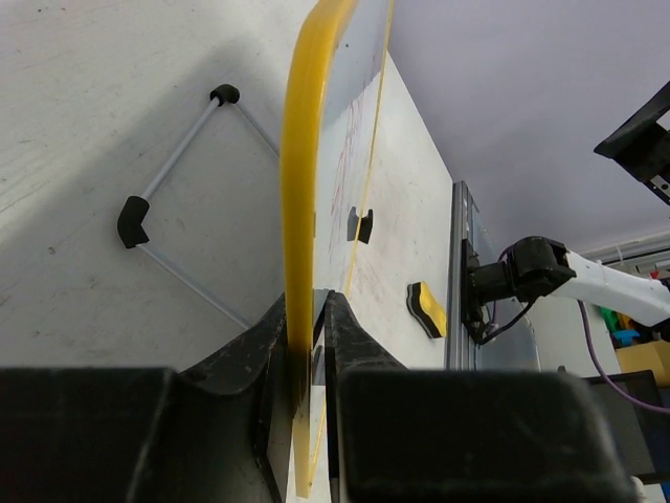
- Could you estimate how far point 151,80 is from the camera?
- 24.0 centimetres.
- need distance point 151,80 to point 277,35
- Around 18.9 centimetres, point to point.
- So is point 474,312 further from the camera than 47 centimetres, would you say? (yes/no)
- yes
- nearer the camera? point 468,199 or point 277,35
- Going with point 277,35.
